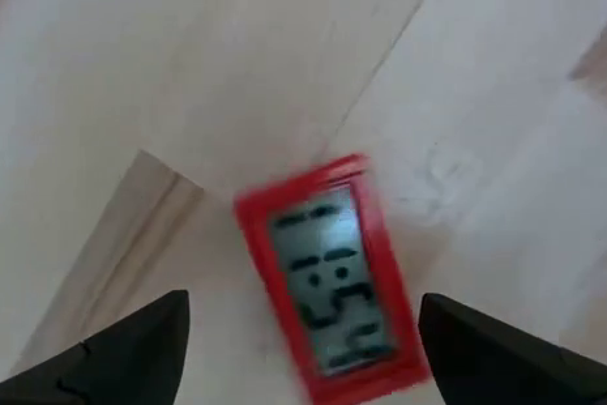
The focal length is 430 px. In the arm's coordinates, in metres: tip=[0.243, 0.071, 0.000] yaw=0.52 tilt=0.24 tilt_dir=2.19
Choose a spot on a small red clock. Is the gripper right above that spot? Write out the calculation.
Small red clock: pixel (334, 282)
Going straight down, the gripper lands at: (307, 309)
Error right in the image: about 0.006 m
Error up in the image: about 0.007 m
Image right, in the arm's axes = (cos(yaw), sin(yaw)) = (cos(0.52), sin(0.52)) = (0.868, 0.497)
Image up, in the arm's axes = (-sin(yaw), cos(yaw)) = (-0.497, 0.868)
Move = error right * image right + error up * image up = 0.006 * (0.868, 0.497) + 0.007 * (-0.497, 0.868) = (0.002, 0.009) m
Target = tip + move = (0.243, 0.071) + (0.002, 0.009) = (0.245, 0.080) m
Distance to move = sqrt(0.002^2 + 0.009^2) = 0.009 m
Lined up (within 0.02 m)? 0.009 < 0.02, so yes
